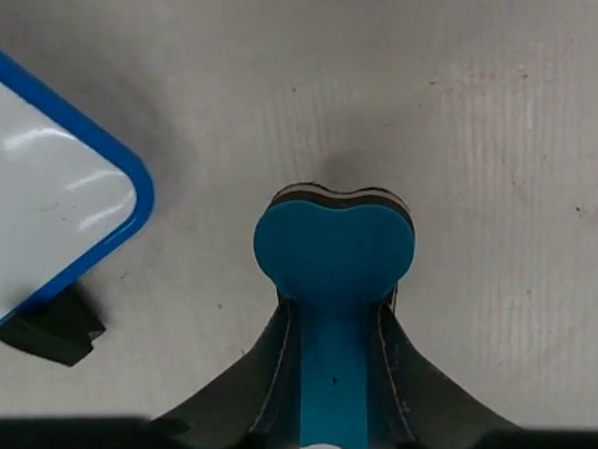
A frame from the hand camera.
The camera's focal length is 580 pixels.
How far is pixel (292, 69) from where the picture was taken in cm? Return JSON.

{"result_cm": 20}

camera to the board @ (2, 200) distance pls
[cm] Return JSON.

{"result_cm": 17}

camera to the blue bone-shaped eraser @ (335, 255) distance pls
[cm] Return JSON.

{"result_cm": 14}

